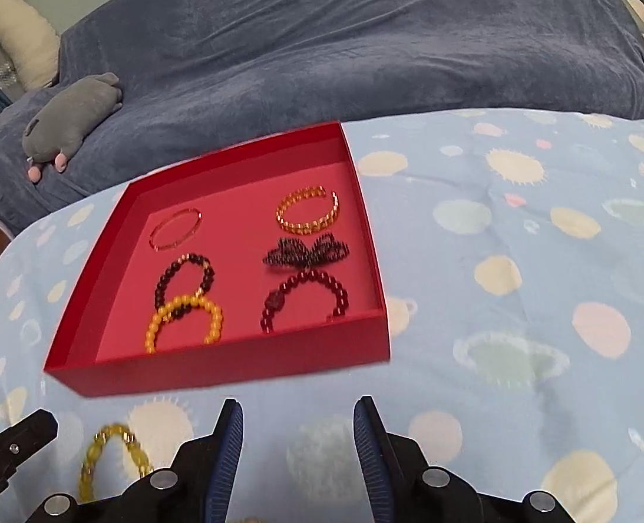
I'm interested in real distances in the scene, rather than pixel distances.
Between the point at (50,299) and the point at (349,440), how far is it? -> 37.8 centimetres
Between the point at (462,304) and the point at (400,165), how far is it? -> 18.2 centimetres
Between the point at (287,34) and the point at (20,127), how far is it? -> 98.4 centimetres
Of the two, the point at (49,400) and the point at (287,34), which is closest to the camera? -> the point at (49,400)
